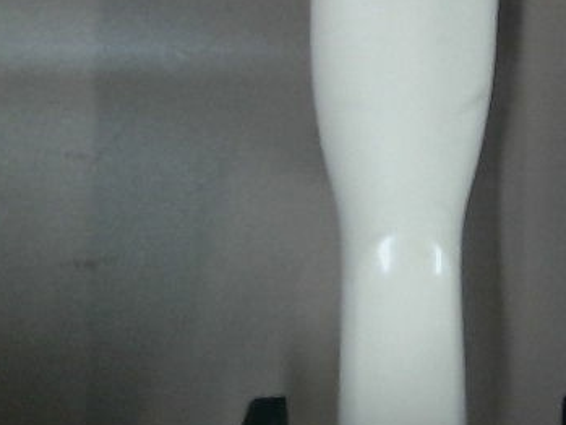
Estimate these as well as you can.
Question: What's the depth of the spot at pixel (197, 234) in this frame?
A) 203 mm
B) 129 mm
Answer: A) 203 mm

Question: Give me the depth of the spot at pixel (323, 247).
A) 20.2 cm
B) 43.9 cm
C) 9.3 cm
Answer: A) 20.2 cm

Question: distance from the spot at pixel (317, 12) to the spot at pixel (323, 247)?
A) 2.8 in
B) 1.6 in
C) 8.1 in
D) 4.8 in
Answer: A) 2.8 in

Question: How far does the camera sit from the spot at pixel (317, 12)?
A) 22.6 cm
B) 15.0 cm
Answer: B) 15.0 cm

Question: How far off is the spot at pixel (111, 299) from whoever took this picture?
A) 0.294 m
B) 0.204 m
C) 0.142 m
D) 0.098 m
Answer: B) 0.204 m

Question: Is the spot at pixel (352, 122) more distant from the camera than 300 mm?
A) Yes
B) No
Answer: B) No

